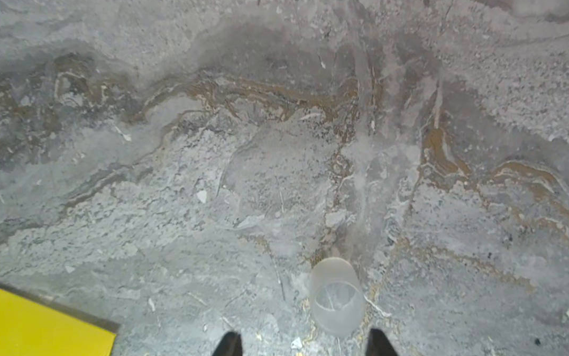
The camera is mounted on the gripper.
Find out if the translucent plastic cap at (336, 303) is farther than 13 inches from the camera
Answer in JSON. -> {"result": false}
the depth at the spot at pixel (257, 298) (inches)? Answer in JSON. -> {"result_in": 7.4}
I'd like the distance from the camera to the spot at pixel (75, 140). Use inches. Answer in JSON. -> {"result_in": 7.2}
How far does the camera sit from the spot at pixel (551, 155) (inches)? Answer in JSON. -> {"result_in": 6.8}
